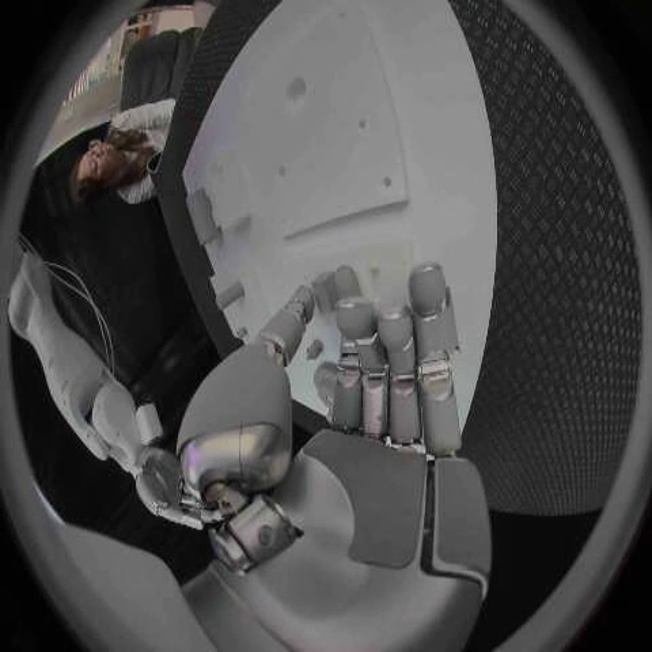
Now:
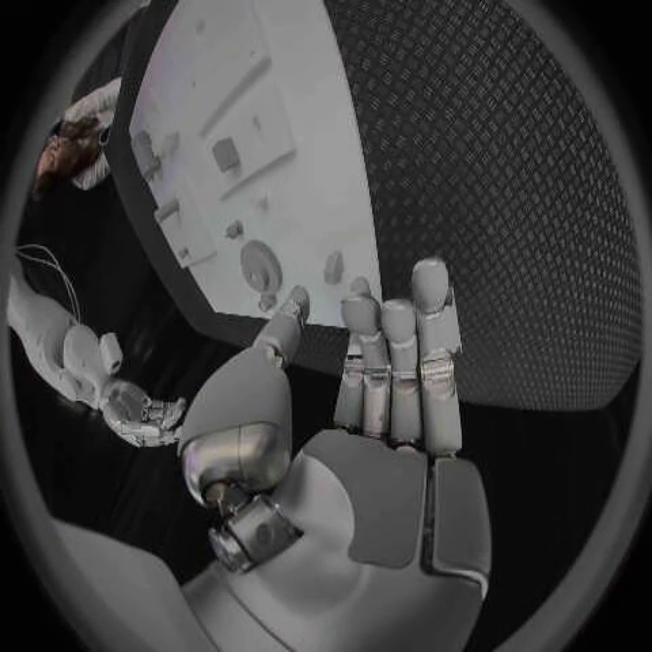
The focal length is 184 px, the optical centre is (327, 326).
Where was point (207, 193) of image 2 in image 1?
[282, 298]
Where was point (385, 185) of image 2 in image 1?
[491, 374]
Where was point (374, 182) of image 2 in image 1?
[482, 369]
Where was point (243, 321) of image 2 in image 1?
[294, 405]
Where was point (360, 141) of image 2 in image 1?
[484, 335]
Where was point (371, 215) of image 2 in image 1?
[471, 394]
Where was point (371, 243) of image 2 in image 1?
[462, 412]
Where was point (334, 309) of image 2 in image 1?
hidden
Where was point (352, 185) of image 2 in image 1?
[463, 370]
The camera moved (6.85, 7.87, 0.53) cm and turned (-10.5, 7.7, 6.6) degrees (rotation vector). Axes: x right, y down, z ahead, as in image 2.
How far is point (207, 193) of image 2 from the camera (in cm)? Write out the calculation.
Match in image 1: (282, 298)
Lens distortion: too large to triangulate
Depth by eye: about 17.6 cm
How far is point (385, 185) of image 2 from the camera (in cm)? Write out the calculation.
Match in image 1: (491, 374)
Lens distortion: too large to triangulate
Depth by eye: about 11.8 cm
